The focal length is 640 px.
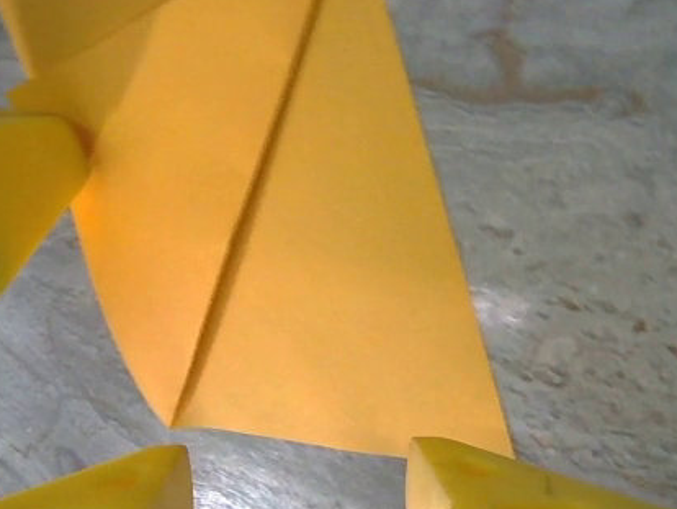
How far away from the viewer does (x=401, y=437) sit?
0.126 m

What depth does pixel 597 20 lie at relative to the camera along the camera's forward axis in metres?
0.080

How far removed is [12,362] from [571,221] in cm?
21.9

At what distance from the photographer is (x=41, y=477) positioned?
0.262 metres

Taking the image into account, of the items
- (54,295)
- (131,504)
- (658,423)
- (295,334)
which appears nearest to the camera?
(131,504)

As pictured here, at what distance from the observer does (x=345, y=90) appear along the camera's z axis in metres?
0.104

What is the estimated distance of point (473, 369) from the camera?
0.364 ft

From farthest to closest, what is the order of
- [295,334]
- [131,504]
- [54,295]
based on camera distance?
[54,295] → [295,334] → [131,504]

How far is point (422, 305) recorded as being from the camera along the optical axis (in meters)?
0.111

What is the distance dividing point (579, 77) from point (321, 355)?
0.241 feet

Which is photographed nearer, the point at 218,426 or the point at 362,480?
the point at 362,480

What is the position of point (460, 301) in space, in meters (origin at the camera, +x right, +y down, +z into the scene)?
(0.020, 0.008, 0.107)

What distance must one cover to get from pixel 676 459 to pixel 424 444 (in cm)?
3.7

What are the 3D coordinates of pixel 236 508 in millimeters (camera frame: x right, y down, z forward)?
(-28, 69, 175)

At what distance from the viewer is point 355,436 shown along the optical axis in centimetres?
13.5

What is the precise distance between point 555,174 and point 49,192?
101 millimetres

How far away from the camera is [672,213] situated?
0.084 meters

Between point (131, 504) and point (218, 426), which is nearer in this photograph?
point (131, 504)

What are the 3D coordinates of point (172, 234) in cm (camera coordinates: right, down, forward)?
(-3.8, -0.4, 14.2)

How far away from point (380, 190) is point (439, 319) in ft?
0.079

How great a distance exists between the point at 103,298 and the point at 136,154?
56 mm

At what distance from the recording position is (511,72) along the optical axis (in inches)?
3.48

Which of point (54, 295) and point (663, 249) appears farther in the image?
point (54, 295)
